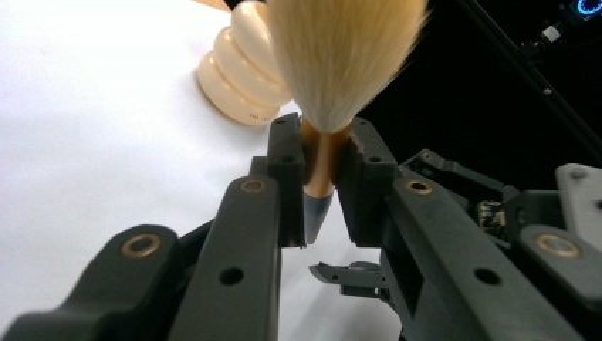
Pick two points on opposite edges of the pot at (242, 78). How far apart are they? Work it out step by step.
Actual span ≈ 10.1 cm
Edges: (226, 27), (255, 125)
Span in the image = √((255 − 226)² + (125 − 27)²) = 102 px
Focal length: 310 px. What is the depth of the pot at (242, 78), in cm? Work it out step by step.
Depth = focal length × actual span ÷ span in the image = 310 × 10.1 ÷ 102 = 30.7 cm
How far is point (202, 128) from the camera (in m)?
0.292
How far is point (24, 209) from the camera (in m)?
0.159
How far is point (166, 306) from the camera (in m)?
0.056
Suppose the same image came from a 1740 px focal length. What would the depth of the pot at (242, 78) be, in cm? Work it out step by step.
Depth = focal length × actual span ÷ span in the image = 1740 × 10.1 ÷ 102 = 172.3 cm
